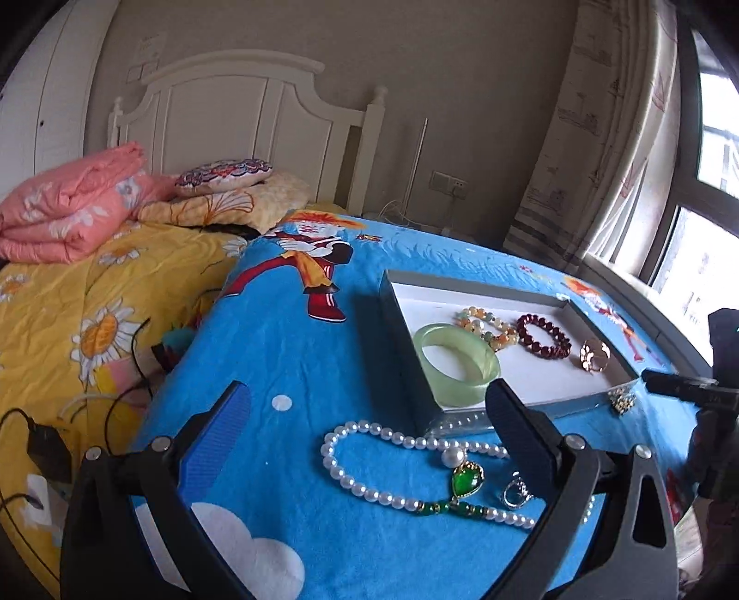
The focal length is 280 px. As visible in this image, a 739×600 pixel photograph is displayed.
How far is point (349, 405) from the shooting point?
175 mm

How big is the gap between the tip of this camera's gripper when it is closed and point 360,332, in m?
0.111

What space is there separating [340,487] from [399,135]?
1.221 m

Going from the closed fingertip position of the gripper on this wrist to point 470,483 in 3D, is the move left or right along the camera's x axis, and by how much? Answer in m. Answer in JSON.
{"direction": "right", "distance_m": 0.061}

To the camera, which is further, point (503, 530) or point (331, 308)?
point (331, 308)

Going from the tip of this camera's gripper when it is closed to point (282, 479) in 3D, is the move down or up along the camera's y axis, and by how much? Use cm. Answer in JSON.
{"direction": "down", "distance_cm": 5.6}

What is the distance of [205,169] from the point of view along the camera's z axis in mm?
811

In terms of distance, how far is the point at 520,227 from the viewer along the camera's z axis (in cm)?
95.7

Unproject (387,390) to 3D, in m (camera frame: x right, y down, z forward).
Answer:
(0.014, 0.061, 0.193)

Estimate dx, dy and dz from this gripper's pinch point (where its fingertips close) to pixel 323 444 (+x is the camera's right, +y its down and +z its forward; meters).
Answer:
(-0.024, 0.043, 0.012)

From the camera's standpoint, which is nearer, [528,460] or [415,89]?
[528,460]

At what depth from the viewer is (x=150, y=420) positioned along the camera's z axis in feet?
0.410

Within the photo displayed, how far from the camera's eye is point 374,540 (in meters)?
0.104

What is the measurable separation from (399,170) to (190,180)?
82.9cm

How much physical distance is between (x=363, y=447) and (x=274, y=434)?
0.172ft

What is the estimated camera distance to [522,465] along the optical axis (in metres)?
0.071

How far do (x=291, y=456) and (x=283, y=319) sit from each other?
0.123 m

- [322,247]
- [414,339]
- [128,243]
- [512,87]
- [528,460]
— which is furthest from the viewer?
[512,87]

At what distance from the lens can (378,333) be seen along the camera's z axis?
24.5cm

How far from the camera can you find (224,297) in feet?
0.792

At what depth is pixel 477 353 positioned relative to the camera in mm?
224

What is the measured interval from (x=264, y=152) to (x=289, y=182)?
9.24 inches

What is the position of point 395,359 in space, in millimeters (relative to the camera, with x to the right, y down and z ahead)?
(21, 44, 221)

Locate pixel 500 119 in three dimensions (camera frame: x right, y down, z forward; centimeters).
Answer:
(57.6, -80.6, 95.4)

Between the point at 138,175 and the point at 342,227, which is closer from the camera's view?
the point at 342,227

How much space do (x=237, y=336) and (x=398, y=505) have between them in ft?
0.540

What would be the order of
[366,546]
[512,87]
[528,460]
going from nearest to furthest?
[528,460] → [366,546] → [512,87]
